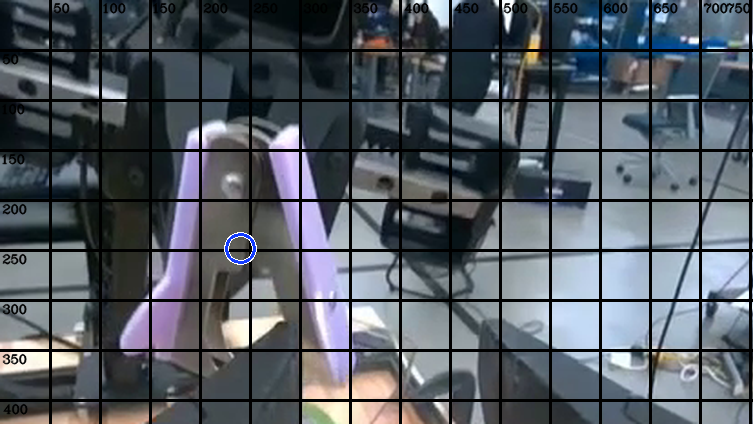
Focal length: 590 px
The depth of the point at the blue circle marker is 11.2 centimeters.
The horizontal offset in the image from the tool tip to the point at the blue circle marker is 2.9 centimeters left.
